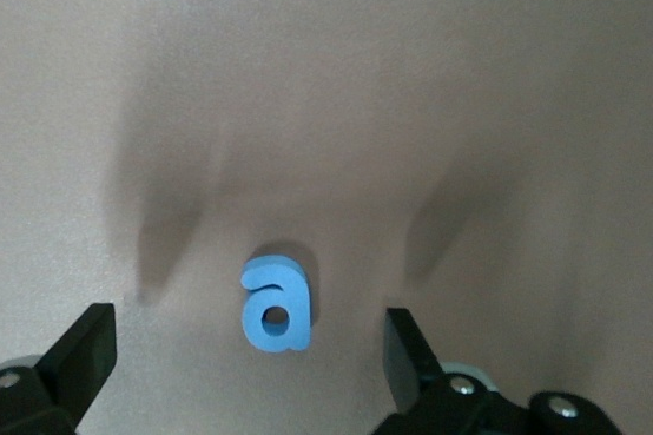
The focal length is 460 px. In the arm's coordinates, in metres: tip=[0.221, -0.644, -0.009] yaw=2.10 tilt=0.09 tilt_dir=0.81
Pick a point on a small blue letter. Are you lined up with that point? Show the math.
Small blue letter: pixel (274, 281)
Where the gripper would land: (250, 329)
Error right in the image ≈ 0.009 m
Error up in the image ≈ 0.023 m
Image right, in the arm's axes = (cos(yaw), sin(yaw)) = (cos(2.10), sin(2.10)) = (-0.505, 0.863)
Image up, in the arm's axes = (-sin(yaw), cos(yaw)) = (-0.863, -0.505)
Move = error right · image right + error up · image up = 0.009 · (-0.505, 0.863) + 0.023 · (-0.863, -0.505) = (-0.024, -0.004) m
Target = tip + move = (0.221, -0.644) + (-0.024, -0.004) = (0.197, -0.648) m
Length of the move = √((-0.024)² + (-0.004)²) = 0.024 m
Lined up (within 0.02 m)? 0.024 ≥ 0.02, so no
